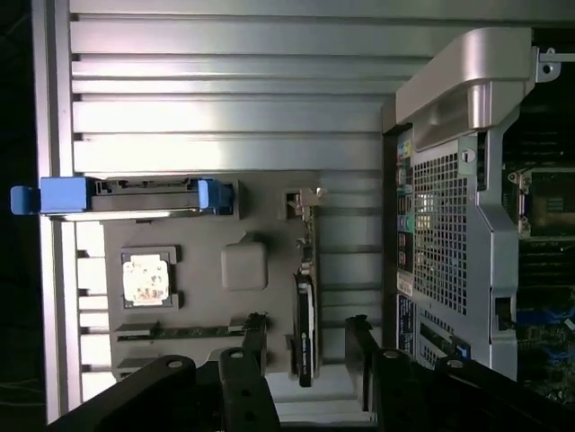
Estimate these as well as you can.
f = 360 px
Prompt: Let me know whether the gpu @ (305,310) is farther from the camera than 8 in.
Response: Yes

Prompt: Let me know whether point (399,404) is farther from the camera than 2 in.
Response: Yes

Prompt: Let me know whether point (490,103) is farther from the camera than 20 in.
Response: No

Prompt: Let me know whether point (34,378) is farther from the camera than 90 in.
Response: No

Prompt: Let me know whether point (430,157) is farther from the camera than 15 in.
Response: No

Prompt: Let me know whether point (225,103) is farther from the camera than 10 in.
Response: Yes

